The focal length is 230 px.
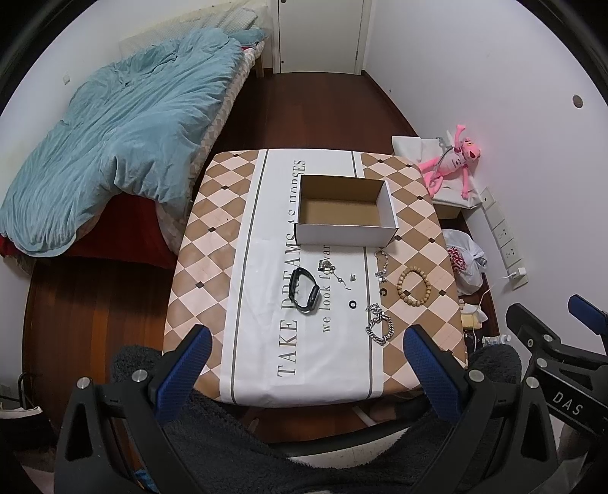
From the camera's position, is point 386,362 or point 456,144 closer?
point 386,362

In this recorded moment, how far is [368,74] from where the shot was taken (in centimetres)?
178.2

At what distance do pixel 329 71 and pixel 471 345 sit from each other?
2660mm

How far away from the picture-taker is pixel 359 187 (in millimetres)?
463

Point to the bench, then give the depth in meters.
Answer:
(213, 243), 0.445 meters

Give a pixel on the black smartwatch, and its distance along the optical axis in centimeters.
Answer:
(304, 290), 40.7 centimeters

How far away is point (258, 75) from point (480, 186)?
2.222 m

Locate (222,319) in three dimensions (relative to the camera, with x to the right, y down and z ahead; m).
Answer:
(-0.144, 0.106, 0.378)

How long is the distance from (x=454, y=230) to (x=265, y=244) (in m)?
0.856

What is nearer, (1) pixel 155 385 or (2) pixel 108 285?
(1) pixel 155 385

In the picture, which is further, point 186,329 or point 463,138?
point 463,138

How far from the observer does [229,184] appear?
517 millimetres

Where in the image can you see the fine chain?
[332,271]

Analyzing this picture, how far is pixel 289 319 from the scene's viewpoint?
384 mm

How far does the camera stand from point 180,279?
407 millimetres

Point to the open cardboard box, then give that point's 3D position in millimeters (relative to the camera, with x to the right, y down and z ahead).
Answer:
[344,207], at (82, -110, 489)

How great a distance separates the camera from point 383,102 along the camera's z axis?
1.612 meters

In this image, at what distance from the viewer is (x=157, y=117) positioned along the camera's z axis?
42.8 cm

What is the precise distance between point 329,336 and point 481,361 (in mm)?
327

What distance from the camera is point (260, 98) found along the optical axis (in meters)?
1.570

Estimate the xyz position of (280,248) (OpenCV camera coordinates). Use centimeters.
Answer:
(-4.9, -1.9, 44.4)
